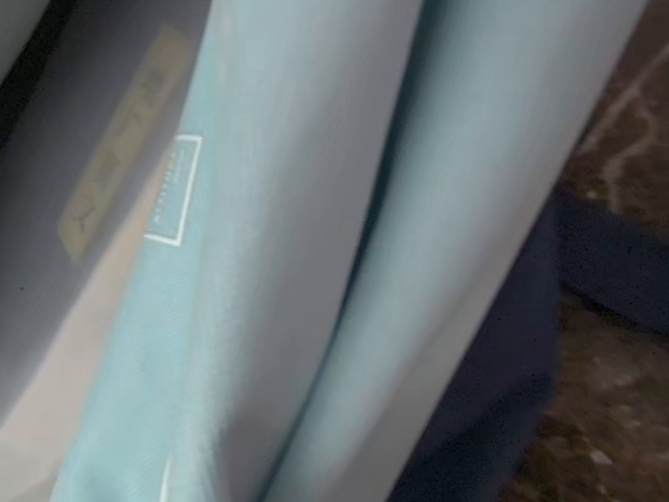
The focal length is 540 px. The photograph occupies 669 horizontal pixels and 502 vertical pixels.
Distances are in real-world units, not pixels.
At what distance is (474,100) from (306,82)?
24 millimetres

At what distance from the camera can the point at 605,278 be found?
175 mm

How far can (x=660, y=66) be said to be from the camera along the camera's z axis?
0.190 meters

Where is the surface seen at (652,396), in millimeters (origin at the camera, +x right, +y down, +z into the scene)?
(81, 38, 165)

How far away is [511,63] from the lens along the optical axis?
84 millimetres

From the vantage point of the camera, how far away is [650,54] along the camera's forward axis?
193mm

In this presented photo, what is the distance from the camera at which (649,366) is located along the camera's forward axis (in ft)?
0.550

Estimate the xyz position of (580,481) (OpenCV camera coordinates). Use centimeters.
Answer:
(6.6, 6.1, 16.5)

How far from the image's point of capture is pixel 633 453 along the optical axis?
16.3 centimetres

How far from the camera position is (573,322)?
17.8 centimetres

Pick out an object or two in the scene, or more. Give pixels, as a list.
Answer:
- light-blue striped pouch (361, 169)

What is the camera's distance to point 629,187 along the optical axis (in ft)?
0.603
